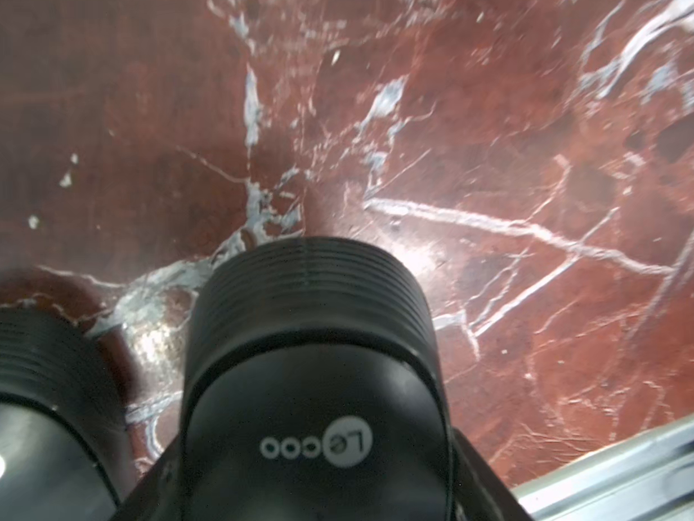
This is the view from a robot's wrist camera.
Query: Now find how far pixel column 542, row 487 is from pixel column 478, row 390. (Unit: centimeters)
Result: 6.6 centimetres
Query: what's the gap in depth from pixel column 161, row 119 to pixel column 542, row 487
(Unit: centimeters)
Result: 8.7 centimetres
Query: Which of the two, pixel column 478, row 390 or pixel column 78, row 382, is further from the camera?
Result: pixel column 478, row 390
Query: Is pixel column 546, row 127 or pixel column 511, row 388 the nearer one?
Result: pixel column 546, row 127
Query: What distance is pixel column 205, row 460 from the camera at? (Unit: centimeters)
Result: 7.1 centimetres
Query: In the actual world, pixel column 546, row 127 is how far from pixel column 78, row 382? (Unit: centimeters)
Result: 17.3 centimetres
